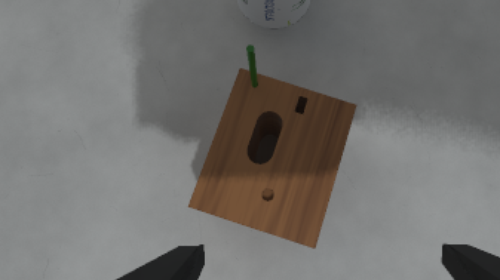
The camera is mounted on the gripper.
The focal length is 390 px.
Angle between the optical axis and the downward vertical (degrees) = 12°
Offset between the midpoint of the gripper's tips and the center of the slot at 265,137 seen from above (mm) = 64mm
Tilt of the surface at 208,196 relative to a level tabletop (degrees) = 0°
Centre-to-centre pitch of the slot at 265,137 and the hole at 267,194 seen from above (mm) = 36mm
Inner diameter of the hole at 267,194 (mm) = 8mm
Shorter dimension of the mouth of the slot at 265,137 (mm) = 17mm
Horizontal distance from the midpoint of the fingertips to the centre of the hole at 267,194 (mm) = 31mm
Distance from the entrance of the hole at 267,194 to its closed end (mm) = 6mm
